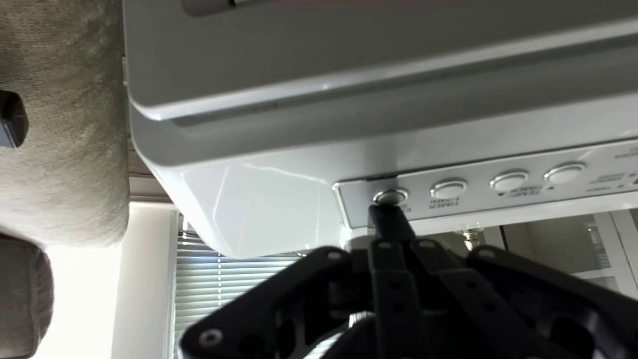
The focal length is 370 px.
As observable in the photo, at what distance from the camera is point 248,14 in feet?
0.412

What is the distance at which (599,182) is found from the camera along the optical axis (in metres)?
0.166

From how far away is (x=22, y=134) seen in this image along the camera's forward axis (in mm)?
267

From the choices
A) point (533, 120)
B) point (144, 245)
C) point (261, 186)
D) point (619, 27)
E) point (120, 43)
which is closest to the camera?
point (619, 27)

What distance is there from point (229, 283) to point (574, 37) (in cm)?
116.8

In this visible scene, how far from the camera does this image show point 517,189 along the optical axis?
0.168m

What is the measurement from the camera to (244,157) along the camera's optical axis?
0.139m

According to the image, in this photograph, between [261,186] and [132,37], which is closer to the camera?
[132,37]

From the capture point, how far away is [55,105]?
0.319 m

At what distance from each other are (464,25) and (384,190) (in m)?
0.073

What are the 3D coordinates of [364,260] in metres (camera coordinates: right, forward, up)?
(0.015, 0.127, -0.027)

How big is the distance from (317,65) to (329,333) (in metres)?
0.087

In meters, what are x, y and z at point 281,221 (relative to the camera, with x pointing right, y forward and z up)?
(-0.020, 0.184, -0.020)

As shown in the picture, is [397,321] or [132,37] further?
[132,37]

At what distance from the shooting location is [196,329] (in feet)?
0.292

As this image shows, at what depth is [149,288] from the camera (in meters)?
1.026

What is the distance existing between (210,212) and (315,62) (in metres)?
0.091
